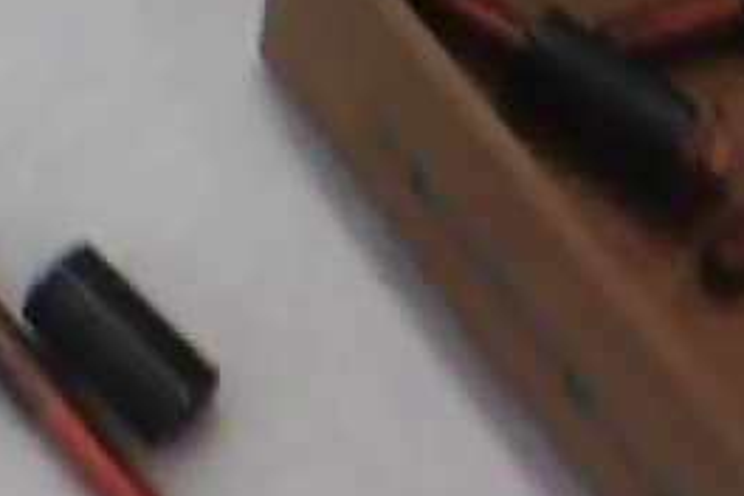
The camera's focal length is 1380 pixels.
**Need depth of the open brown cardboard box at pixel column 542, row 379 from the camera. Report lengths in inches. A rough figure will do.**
About 9 inches.

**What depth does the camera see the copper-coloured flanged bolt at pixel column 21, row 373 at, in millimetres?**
About 238 millimetres.

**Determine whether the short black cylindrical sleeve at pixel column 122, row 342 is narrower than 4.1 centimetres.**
Yes.

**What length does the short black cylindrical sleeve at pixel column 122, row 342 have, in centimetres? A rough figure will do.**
About 4 centimetres.

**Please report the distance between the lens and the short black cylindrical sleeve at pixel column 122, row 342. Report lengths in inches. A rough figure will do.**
About 9 inches.

